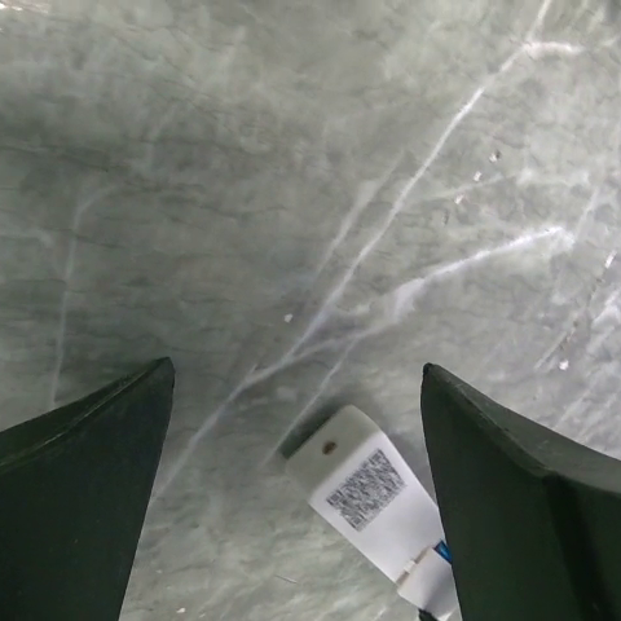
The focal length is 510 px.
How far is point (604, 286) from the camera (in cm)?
24.7
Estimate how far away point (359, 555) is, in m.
0.237
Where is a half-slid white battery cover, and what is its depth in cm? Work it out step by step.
Position in the image: (356, 479)
Endpoints: (357, 548), (421, 485)
Apparent size = √((421 − 357)² + (548 − 485)²) = 90 px
Real size ≈ 3.5 cm
Depth = focal length × real size / apparent size = 510 × 3.5 / 90 = 19.8 cm
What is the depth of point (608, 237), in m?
0.233
